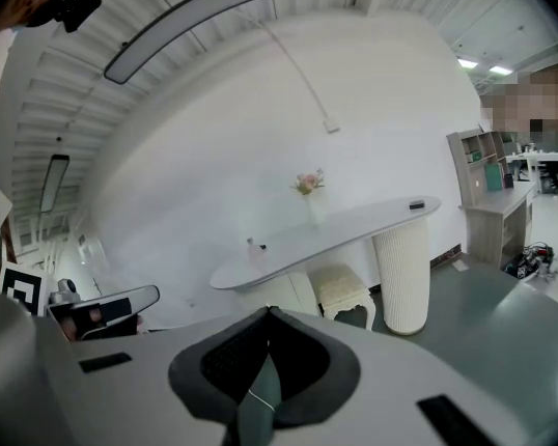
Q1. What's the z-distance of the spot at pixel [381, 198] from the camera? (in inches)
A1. It's roughly 38.6 in from the lens.

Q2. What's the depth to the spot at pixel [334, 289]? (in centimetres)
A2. Estimated at 78.7 cm.

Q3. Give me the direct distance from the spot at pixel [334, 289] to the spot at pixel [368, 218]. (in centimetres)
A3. 41.7 cm or so.

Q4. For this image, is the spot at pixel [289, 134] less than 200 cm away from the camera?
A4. yes

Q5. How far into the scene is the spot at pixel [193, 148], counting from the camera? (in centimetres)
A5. Roughly 107.3 cm.

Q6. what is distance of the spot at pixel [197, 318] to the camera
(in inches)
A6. The camera is 52.7 in from the spot at pixel [197, 318].

